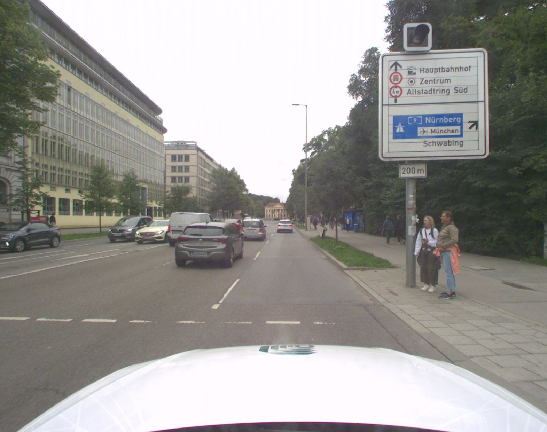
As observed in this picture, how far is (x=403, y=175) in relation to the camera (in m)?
7.67

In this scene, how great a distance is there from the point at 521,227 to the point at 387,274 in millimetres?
6377

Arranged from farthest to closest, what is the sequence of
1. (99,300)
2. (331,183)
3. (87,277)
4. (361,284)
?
(331,183)
(87,277)
(361,284)
(99,300)

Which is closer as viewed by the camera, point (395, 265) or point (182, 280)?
point (182, 280)

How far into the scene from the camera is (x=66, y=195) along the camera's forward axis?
39.8m

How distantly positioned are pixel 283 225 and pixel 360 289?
96.7 ft

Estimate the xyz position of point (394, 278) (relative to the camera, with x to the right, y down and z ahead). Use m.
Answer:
(3.09, 1.57, 8.50)

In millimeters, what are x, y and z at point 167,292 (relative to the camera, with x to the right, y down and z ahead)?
(-2158, 1564, 6995)

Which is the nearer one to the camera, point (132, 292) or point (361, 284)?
point (132, 292)

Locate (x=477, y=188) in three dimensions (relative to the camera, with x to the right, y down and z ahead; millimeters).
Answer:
(8354, -1116, 13593)

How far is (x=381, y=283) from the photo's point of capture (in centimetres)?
807

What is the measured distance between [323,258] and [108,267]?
785 cm

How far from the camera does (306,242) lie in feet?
76.0

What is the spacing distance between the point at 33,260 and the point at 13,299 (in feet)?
24.6

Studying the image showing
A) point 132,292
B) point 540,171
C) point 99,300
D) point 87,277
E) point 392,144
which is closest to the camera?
point 99,300

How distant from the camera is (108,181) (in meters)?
31.3

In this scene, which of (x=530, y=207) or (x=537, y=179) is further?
(x=530, y=207)

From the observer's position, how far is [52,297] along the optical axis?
21.7ft

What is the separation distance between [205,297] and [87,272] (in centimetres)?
460

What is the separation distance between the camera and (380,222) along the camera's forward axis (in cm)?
2784

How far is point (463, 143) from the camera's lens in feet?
24.0

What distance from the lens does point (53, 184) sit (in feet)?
124

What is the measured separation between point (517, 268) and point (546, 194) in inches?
117
